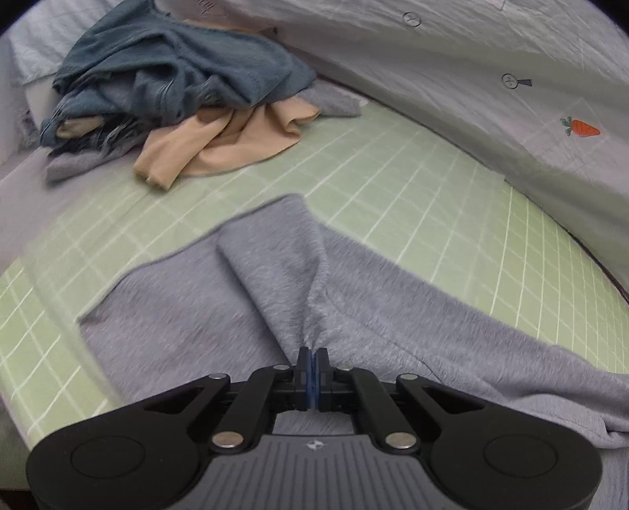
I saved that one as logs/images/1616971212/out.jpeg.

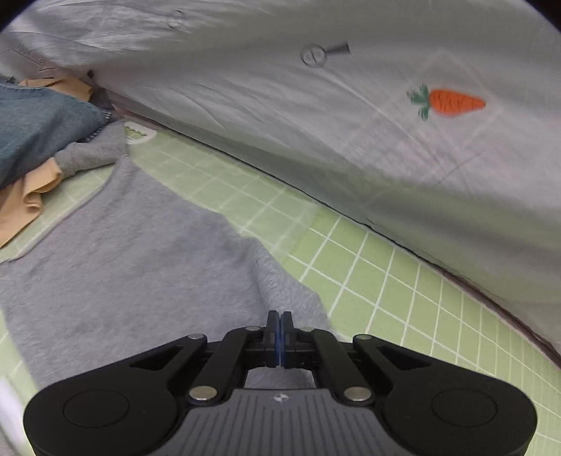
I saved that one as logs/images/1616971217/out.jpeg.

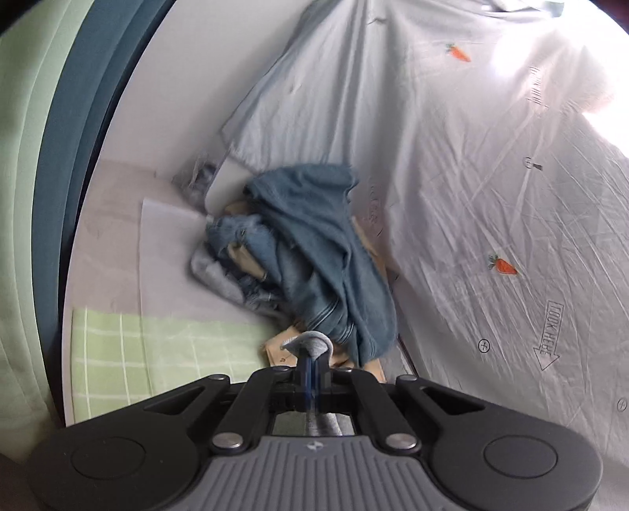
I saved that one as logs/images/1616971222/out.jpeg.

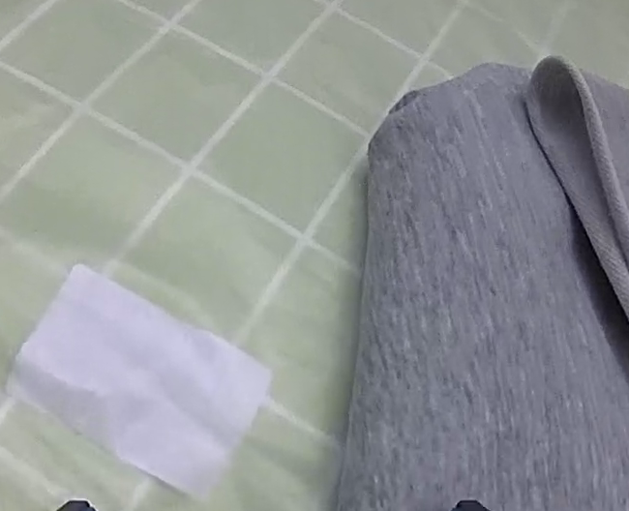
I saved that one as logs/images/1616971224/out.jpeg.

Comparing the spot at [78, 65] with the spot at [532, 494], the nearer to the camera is the spot at [532, 494].
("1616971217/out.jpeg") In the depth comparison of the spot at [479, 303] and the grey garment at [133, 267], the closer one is the grey garment at [133, 267].
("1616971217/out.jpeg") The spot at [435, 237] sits 10.7 inches from the camera.
